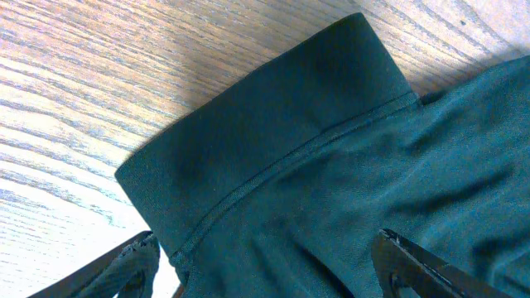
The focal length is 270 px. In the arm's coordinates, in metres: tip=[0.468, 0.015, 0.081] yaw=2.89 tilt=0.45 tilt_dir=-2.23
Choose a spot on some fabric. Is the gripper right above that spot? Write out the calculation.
Fabric: pixel (319, 158)
Spot straight below the gripper: (242, 195)
Error right in the picture ≈ 0.053 m
Error up in the picture ≈ 0.024 m
Picture right, in the arm's axes = (cos(yaw), sin(yaw)) = (cos(2.89), sin(2.89)) = (-0.969, 0.249)
Picture up, in the arm's axes = (-sin(yaw), cos(yaw)) = (-0.249, -0.969)
Move = error right × picture right + error up × picture up = 0.053 × (-0.969, 0.249) + 0.024 × (-0.249, -0.969) = (-0.057, -0.010) m
Target = tip + move = (0.468, 0.015) + (-0.057, -0.010) = (0.411, 0.005) m
Distance to move = √((-0.057)² + (-0.010)²) = 0.058 m
Lined up (within 0.02 m)? 0.058 ≥ 0.02, so no
